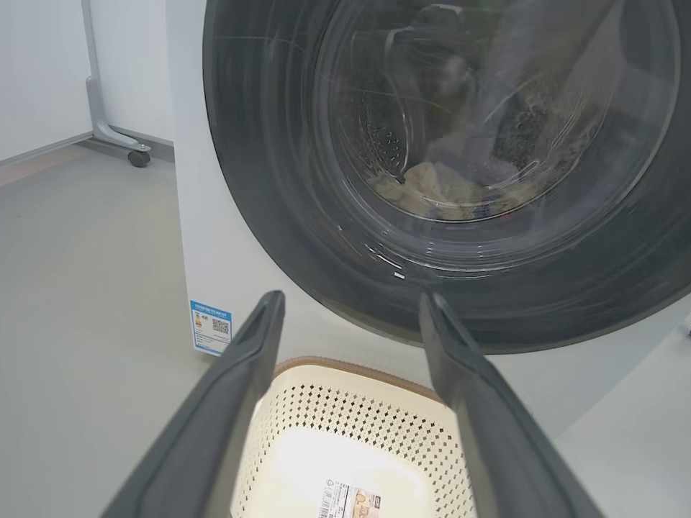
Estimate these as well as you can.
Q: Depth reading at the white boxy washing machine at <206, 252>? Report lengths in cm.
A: approx. 46.7 centimetres
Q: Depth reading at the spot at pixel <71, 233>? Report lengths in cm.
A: approx. 84.0 centimetres
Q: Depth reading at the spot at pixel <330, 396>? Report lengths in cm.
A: approx. 51.0 centimetres
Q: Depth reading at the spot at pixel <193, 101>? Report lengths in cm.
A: approx. 35.4 centimetres
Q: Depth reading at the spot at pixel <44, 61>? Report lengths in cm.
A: approx. 90.2 centimetres
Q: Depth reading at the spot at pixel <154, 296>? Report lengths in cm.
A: approx. 72.5 centimetres
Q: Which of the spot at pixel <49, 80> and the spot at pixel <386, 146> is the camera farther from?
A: the spot at pixel <49, 80>
